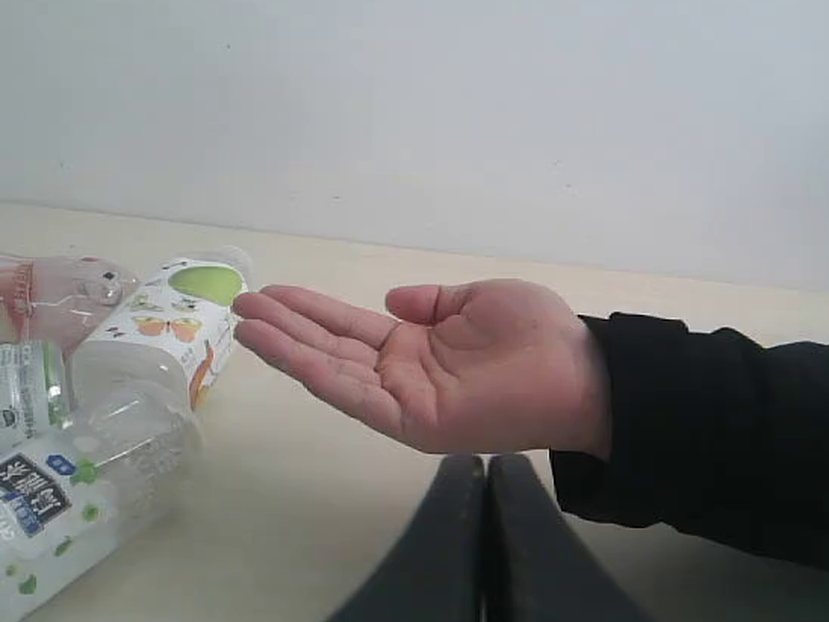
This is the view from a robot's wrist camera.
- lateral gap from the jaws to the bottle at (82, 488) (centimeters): left 16.4
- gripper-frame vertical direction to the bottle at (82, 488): down
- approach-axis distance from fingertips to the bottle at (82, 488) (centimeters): 16.5
